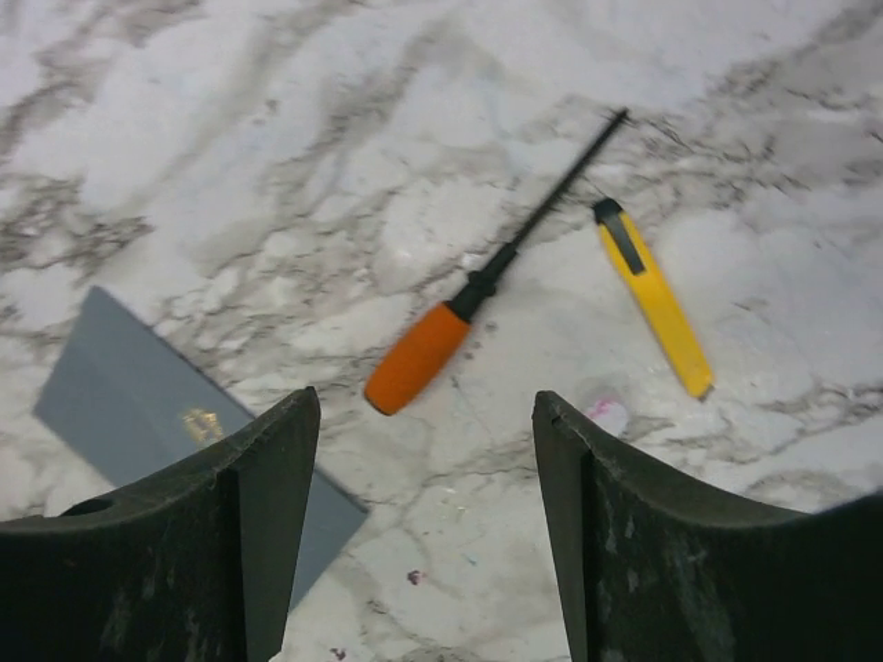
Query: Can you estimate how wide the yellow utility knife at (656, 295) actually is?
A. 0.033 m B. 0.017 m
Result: B
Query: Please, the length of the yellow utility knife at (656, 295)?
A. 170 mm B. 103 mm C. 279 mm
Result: B
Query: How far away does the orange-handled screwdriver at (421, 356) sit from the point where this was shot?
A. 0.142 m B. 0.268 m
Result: B
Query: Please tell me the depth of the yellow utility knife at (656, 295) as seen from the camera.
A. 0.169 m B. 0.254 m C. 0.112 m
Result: B
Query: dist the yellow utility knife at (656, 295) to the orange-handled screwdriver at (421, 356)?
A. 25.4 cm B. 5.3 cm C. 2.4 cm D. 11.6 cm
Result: D
